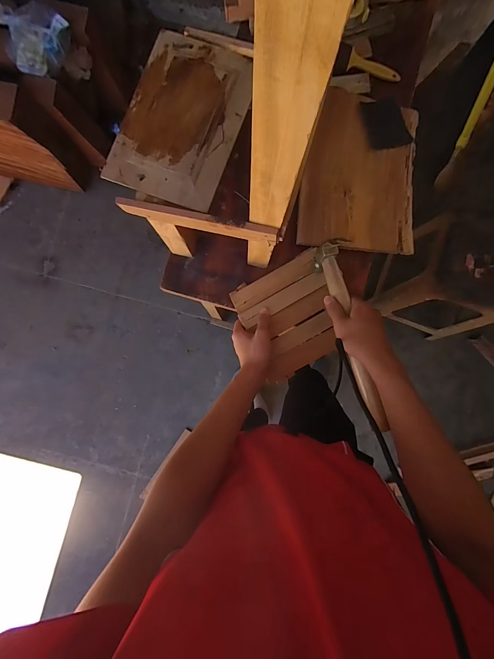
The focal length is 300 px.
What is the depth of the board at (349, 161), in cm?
60.2
